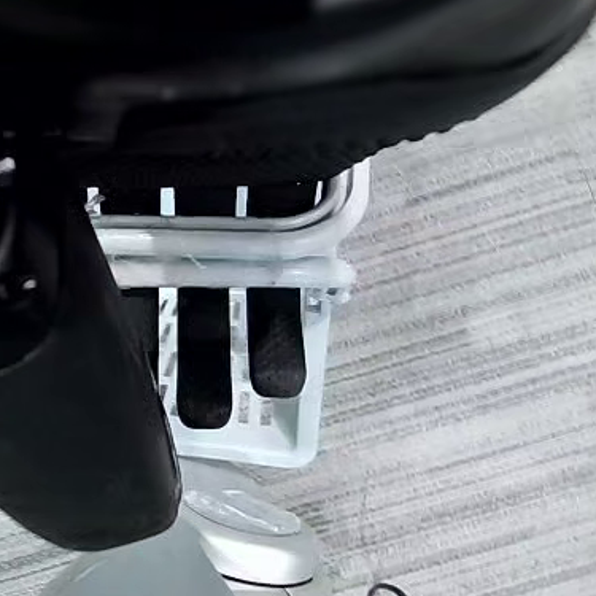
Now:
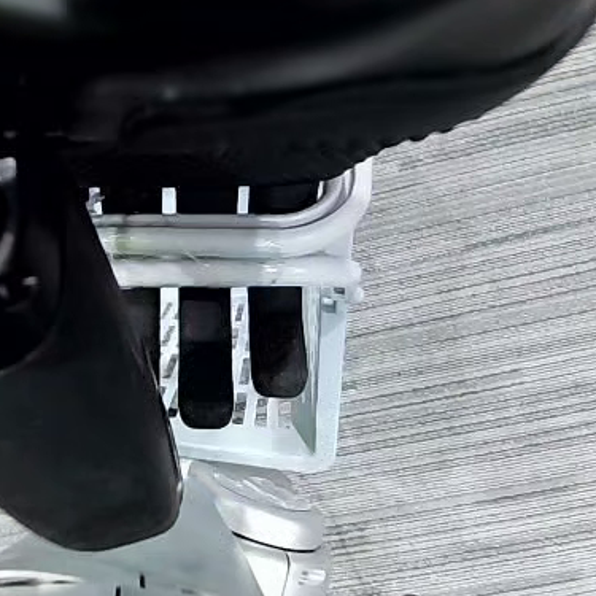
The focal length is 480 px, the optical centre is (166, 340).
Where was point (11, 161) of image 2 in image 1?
on the gripper
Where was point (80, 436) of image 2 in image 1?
on the gripper
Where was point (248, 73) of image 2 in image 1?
on the gripper
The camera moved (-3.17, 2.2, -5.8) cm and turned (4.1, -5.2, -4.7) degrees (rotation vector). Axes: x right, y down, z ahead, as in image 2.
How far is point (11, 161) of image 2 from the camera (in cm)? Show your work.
Same point in image 1: it moves with the camera, so can't triangulate
Depth ≈ 5.2 cm
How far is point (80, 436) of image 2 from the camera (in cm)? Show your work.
Same point in image 1: it moves with the camera, so can't triangulate
Depth ≈ 6.9 cm
